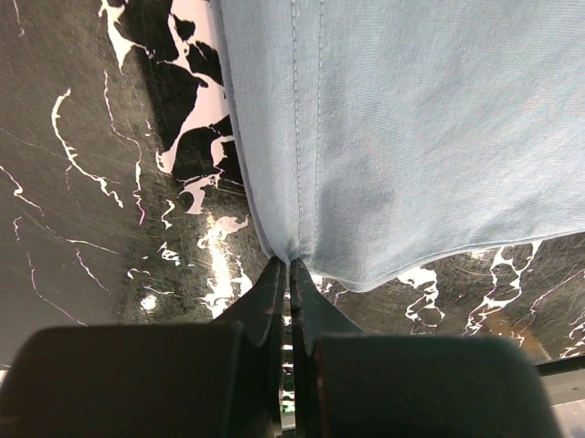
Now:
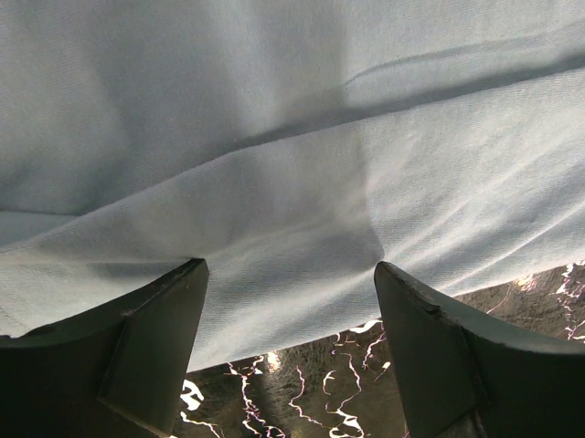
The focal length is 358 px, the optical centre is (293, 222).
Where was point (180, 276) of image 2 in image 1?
on the gripper
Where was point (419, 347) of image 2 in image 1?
on the gripper
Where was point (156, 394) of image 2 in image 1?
on the gripper
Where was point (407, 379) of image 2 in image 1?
on the gripper
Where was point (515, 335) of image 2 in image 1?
on the gripper
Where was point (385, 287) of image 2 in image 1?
on the gripper
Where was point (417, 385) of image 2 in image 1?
on the gripper
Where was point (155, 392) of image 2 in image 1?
on the gripper
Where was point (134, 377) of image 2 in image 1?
on the gripper
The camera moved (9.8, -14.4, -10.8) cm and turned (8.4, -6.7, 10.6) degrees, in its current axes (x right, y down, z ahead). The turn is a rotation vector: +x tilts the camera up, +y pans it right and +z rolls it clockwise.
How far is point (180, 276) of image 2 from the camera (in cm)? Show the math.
Match in image 1: it moves with the camera, so can't triangulate
Depth ≈ 11.9 cm
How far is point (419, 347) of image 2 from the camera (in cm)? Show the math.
Match in image 1: it moves with the camera, so can't triangulate
Depth ≈ 10.0 cm
